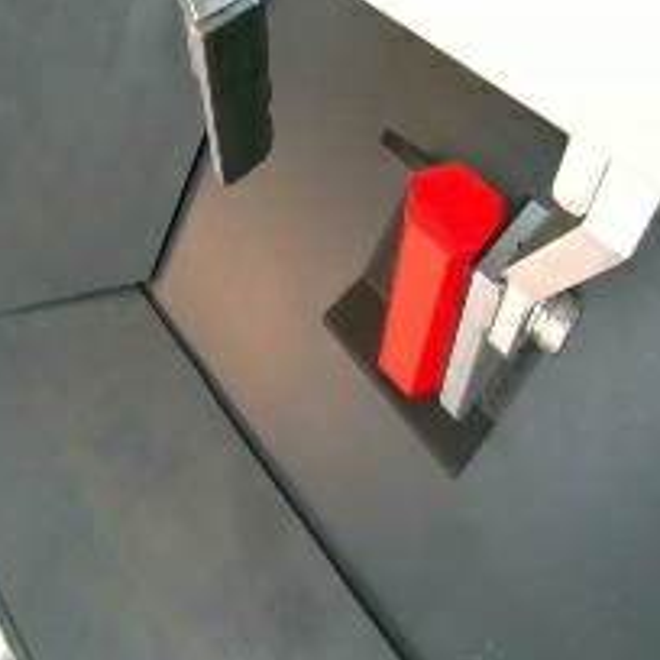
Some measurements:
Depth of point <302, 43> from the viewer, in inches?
15.1 inches.
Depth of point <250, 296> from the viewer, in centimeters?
42.1 centimeters.
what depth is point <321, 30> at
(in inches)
14.8 inches.
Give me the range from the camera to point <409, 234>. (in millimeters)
249 millimeters.
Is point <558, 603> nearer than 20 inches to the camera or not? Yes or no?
Yes.
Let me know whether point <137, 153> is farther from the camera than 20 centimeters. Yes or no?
Yes.
